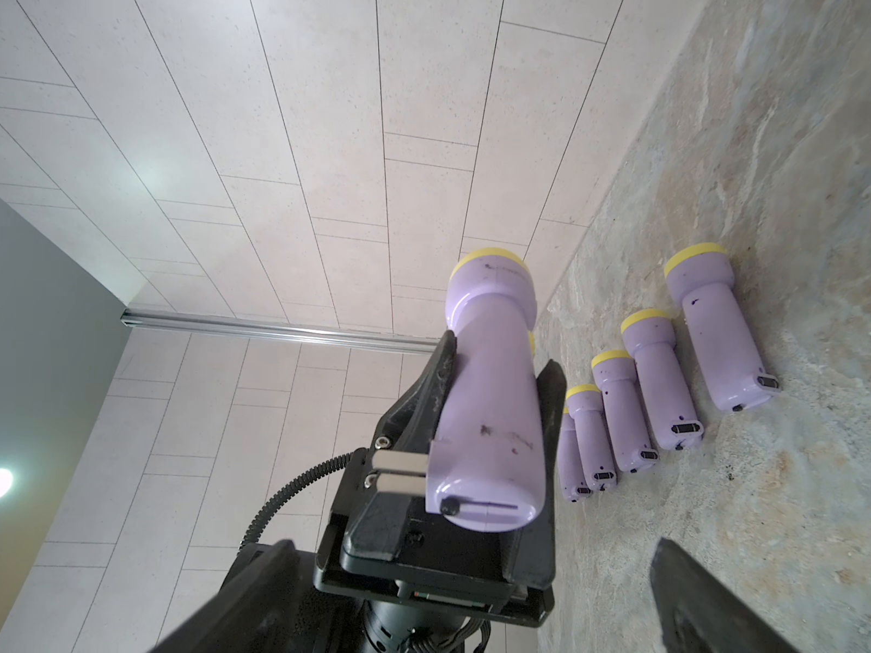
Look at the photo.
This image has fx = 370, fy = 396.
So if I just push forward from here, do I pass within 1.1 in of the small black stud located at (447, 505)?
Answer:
Yes.
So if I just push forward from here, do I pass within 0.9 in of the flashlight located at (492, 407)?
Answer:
Yes.
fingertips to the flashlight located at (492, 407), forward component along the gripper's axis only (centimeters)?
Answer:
5.0 cm.
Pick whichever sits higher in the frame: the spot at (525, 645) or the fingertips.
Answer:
The fingertips.
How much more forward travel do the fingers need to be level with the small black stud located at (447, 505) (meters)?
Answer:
0.026 m.
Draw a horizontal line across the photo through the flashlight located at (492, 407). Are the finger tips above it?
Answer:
No.
